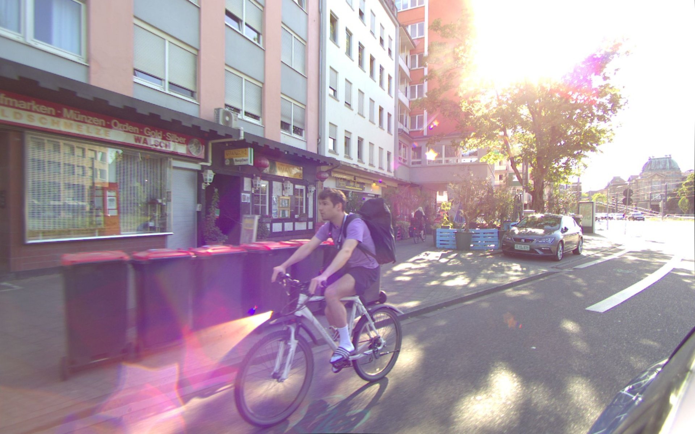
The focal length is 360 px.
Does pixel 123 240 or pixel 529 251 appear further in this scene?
pixel 529 251

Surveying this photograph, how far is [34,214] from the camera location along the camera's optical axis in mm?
7780

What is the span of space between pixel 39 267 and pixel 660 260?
54.2 feet

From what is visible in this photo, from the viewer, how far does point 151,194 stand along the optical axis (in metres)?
10.3

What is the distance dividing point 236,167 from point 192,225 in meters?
2.64

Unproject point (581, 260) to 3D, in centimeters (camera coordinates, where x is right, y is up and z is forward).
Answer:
(740, -144, 1113)

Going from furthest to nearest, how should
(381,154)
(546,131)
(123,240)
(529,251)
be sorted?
(381,154), (546,131), (529,251), (123,240)

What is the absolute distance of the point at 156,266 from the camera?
3.65 m

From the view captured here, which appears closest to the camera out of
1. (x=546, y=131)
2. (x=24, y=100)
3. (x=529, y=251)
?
(x=24, y=100)

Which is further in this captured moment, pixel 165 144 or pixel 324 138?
pixel 324 138

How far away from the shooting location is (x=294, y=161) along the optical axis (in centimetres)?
1620

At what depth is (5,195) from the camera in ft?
23.5

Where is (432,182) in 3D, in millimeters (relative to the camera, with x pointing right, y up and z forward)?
(8441, 2797, 33983)

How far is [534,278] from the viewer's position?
8.19 m

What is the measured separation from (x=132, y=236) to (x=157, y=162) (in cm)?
231

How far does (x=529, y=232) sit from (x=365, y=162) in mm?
13544

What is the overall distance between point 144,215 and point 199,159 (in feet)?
7.47

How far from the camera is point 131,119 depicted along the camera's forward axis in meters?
9.17

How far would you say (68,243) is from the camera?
26.3ft

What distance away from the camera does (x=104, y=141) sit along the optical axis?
28.2ft

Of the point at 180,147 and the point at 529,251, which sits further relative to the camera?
the point at 529,251

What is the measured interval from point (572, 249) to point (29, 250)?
54.7ft

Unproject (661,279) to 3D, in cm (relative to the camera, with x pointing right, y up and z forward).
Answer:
(715, -143, 808)
